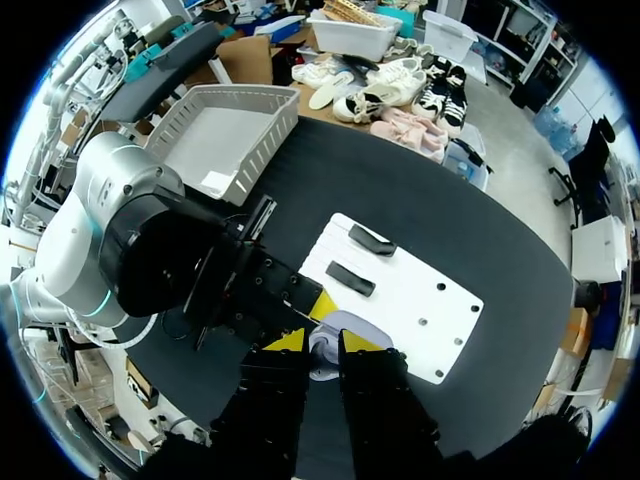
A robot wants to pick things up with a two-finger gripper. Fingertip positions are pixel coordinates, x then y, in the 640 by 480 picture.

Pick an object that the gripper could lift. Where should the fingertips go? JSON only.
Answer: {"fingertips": [[363, 255], [376, 231]]}

